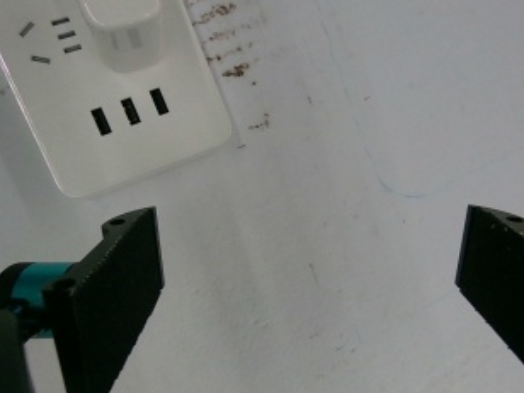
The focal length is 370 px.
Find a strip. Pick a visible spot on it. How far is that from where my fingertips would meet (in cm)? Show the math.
Where the fingertips would meet: pixel (299, 225), depth ≈ 11.2 cm
Strip: pixel (92, 94), depth ≈ 16.8 cm
Forward = object depth − fingertip depth = 16.8 − 11.2 = 5.6 cm
Right of the fingertips ≈ -9.0 cm
Down from the fingertips ≈ -5.6 cm
Distance = √(forward² + right² + down²) = √(5.6² + (-9.0)² + (-5.6)²) = 12.0 cm
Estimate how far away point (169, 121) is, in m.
0.18
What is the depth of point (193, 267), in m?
0.21
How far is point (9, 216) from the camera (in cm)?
18.5
